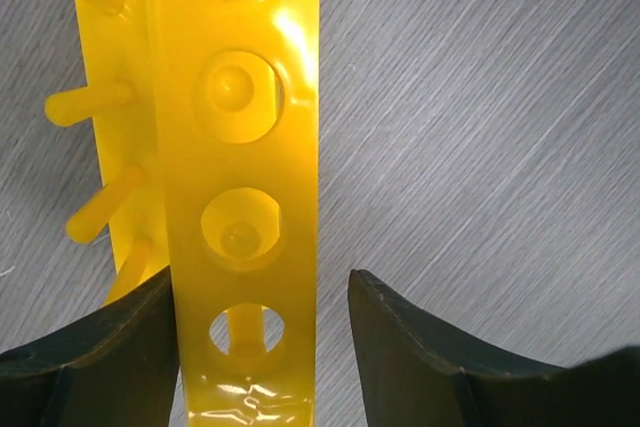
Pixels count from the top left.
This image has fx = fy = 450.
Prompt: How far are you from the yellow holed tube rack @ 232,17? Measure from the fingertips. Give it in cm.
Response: 8 centimetres

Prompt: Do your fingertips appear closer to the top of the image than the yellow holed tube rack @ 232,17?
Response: no

